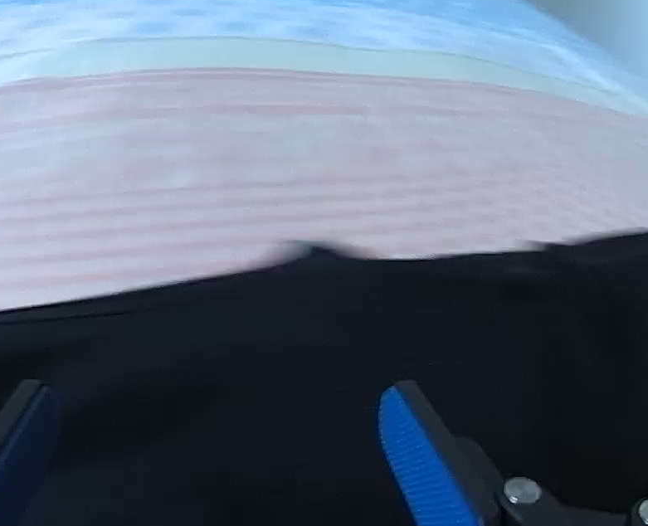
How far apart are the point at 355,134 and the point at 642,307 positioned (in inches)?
8.30

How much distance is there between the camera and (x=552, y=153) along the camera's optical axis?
0.379m

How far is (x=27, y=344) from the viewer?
0.487ft

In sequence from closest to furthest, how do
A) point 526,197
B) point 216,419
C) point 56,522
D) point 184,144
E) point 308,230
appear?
point 56,522, point 216,419, point 308,230, point 184,144, point 526,197

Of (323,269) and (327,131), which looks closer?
(323,269)

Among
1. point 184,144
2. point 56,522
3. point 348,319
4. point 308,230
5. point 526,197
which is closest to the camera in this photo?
point 56,522

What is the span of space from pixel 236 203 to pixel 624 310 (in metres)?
0.213

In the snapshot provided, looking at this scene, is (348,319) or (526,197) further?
(526,197)

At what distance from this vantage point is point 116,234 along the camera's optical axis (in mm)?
219

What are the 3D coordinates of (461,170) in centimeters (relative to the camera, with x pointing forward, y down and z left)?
(32.6, -6.0, -9.3)

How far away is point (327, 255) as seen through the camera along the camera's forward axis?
21.8 cm

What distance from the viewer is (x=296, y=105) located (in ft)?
1.138

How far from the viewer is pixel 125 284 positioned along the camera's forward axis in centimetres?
19.9

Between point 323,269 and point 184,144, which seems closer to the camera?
point 323,269

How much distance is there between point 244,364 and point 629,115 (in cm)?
62.0

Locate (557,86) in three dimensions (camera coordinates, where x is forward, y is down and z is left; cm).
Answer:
(54.4, -20.5, -29.3)

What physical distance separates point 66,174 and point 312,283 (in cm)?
14.8

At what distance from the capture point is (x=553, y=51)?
70.2cm

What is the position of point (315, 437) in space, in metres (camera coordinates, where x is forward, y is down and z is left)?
(0.157, 0.056, 0.001)

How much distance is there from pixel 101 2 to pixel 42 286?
1.383ft

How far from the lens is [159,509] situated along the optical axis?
129mm

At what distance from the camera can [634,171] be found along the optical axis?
397mm

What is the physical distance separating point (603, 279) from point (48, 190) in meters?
0.299
